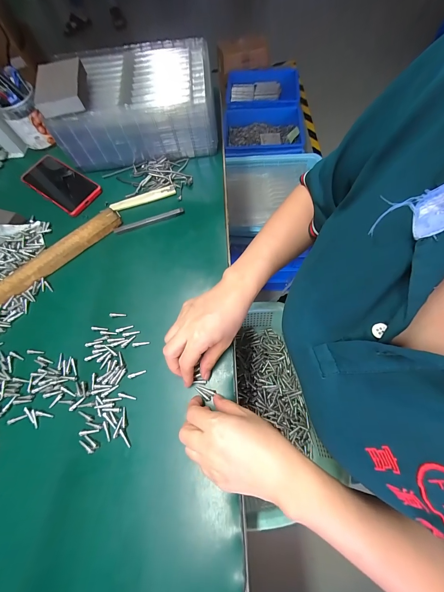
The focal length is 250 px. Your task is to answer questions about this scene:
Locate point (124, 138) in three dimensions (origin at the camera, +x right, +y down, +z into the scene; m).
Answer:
(-0.168, -0.271, 0.435)

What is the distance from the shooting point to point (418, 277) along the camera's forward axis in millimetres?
151

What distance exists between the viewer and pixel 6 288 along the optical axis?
39.2 cm

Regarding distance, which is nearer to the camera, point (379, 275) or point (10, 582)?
point (379, 275)

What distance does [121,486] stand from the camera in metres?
0.297

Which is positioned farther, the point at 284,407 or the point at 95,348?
the point at 284,407

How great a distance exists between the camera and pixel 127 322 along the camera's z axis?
1.222ft

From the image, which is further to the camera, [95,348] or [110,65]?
[110,65]

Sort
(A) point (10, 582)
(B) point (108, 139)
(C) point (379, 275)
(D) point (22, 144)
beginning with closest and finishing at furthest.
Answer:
(C) point (379, 275), (A) point (10, 582), (B) point (108, 139), (D) point (22, 144)

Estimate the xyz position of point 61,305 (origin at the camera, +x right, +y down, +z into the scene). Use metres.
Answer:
(-0.249, 0.015, 0.391)

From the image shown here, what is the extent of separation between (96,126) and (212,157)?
201mm

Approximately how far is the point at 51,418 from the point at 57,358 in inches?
3.10

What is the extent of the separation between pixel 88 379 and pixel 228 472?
222 millimetres

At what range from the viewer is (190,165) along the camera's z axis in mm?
480

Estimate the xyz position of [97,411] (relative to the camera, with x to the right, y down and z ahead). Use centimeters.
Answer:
(-16.2, 15.0, 32.8)

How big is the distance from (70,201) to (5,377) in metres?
0.453

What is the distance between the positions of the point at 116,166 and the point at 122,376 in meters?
0.396

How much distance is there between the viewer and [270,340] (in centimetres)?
48.9

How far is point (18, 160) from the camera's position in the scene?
1.701 ft

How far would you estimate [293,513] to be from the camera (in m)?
0.220

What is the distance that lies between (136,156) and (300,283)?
408mm

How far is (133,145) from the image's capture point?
0.448 m

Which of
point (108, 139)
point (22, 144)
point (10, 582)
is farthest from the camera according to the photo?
point (22, 144)
